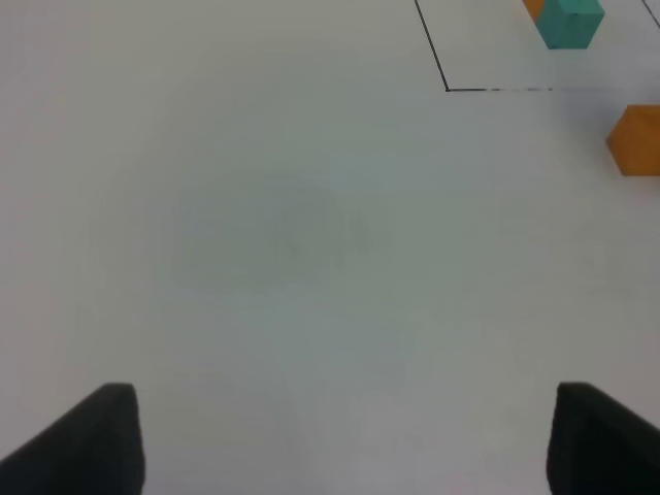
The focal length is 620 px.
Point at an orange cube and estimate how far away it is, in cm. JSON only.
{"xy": [634, 140], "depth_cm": 48.0}
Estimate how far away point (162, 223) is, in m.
0.419
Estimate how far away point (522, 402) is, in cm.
37.8
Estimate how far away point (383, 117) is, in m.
0.500
